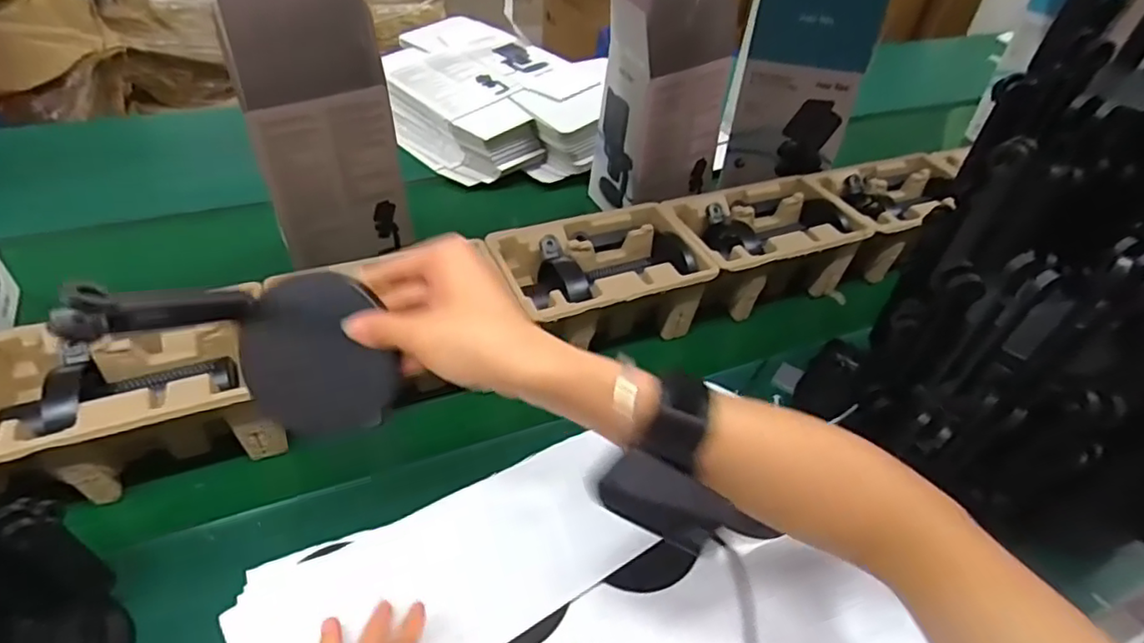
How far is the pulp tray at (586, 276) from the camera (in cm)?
70.7
